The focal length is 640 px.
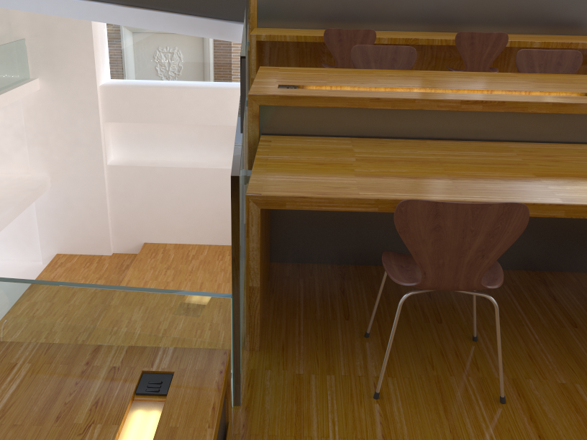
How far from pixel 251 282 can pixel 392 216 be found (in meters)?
0.93

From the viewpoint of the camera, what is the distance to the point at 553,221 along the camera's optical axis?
289 centimetres

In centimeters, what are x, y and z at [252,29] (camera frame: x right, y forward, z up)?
(-34, 535, 162)

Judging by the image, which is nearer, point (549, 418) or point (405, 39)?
point (549, 418)

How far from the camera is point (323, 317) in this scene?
2550 mm

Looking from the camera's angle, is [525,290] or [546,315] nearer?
[546,315]

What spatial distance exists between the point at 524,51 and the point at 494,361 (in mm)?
2175

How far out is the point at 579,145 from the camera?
9.05ft

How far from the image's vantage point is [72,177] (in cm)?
1321

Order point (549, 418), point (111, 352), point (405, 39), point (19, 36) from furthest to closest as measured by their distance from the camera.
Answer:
point (19, 36) > point (405, 39) > point (549, 418) > point (111, 352)

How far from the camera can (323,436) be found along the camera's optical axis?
1.92 m

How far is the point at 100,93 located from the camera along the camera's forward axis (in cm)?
1264

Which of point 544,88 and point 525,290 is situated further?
point 544,88

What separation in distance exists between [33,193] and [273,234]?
10734mm

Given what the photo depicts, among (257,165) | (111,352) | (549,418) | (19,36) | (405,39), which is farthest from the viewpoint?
(19,36)

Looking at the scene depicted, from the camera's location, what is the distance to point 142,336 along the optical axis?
77.0 inches

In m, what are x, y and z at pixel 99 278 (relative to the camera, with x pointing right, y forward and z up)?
(-3.92, 12.88, -1.18)

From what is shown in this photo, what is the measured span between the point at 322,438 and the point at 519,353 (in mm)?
873

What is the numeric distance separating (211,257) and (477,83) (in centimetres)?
1059

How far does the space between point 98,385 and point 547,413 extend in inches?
54.3

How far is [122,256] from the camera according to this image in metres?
13.8

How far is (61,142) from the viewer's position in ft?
42.4

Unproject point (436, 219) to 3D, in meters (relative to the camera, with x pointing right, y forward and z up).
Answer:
(0.41, 1.85, 0.00)
